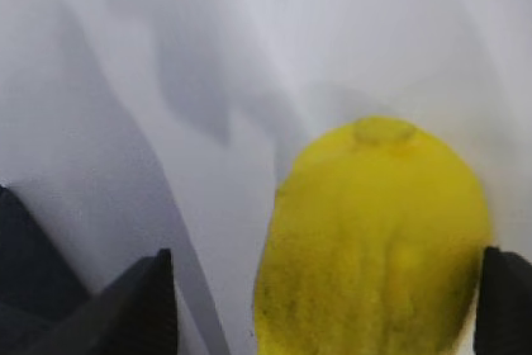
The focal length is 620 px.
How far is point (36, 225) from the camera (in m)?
0.257
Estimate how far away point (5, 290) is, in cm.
21.9
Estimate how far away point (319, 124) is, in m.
0.158
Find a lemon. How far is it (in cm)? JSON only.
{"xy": [370, 279], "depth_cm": 10.7}
